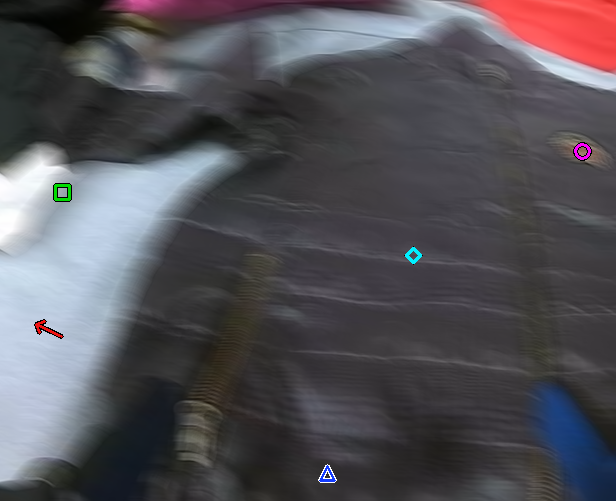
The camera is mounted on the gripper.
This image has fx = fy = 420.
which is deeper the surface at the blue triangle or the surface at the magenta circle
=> the surface at the magenta circle
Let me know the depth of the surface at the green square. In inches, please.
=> about 15.8 inches
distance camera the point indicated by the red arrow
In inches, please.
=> about 10.9 inches
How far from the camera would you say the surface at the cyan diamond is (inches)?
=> about 10.4 inches
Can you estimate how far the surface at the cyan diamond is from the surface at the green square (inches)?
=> about 14.6 inches
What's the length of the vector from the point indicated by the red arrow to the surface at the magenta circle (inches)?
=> about 19.9 inches
